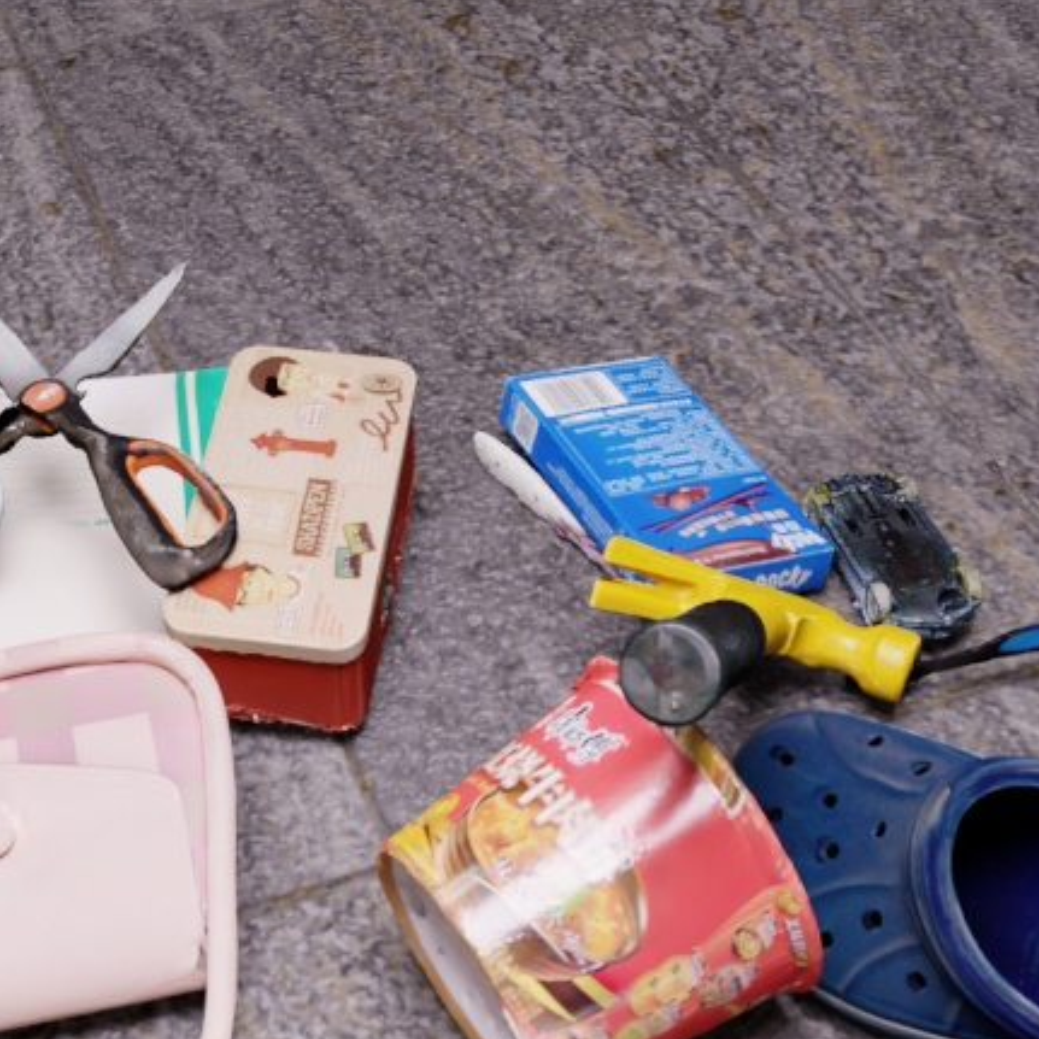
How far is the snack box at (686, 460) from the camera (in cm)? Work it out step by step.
Endpoints: (594, 364), (808, 594)
Actual size ≈ 14.2 cm
Size in the image = sqrt((808 - 594)^2 + (594 - 364)^2) = 314 px
Focal length ≈ 2210 px
Distance = focal length * actual size / size in the image = 2210 * 14.2 / 314 = 99.9 cm
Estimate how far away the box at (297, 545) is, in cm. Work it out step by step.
Endpoints: (331, 351), (248, 722)
Actual size ≈ 16.5 cm
Size in the image = sqrt((331 - 248)^2 + (722 - 351)^2) = 380 px
Distance = focal length * actual size / size in the image = 2210 * 16.5 / 380 = 96.0 cm
